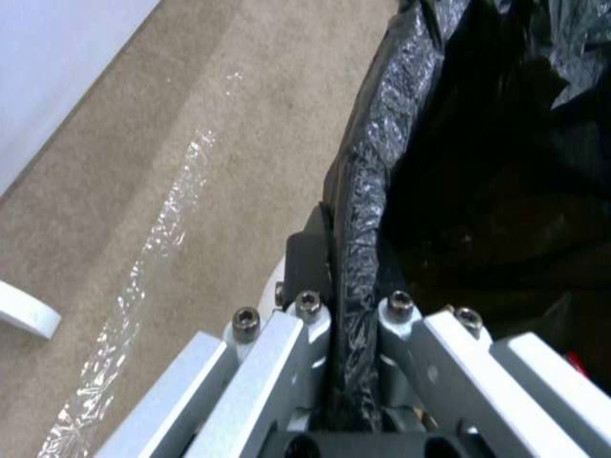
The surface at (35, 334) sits 40.7 cm from the camera.
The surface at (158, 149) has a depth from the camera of 57.0 cm.
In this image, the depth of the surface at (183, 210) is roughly 54.3 cm.
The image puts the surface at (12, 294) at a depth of 37.7 cm.
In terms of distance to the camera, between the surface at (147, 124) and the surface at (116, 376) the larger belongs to the surface at (147, 124).
